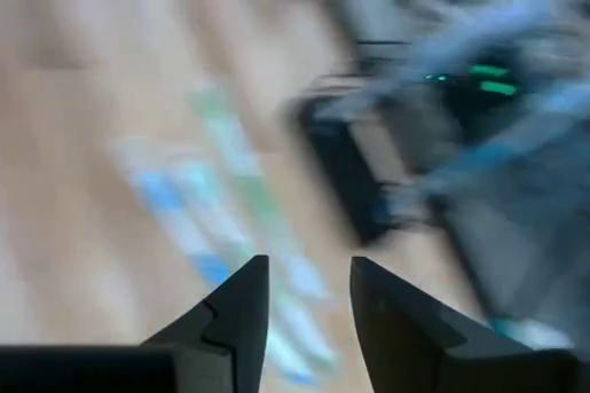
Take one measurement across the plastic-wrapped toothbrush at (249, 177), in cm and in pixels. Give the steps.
Actual size ≈ 18.9 cm
Edges: (204, 90), (312, 297)
Size in the image = √((312 − 204)² + (297 − 90)²) = 233 px
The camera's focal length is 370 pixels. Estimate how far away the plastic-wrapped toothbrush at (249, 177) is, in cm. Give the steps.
Depth = focal length × actual size / size in the image = 370 × 18.9 / 233 = 30.0 cm
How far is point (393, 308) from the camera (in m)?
0.075
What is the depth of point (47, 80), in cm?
23.3
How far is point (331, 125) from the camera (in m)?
0.355
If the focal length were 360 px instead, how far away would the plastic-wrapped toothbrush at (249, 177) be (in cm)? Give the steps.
Depth = focal length × actual size / size in the image = 360 × 18.9 / 233 = 29.2 cm
